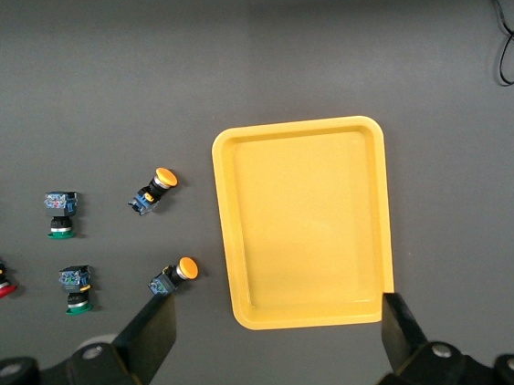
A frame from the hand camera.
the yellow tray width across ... 27 cm
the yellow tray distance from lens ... 59 cm
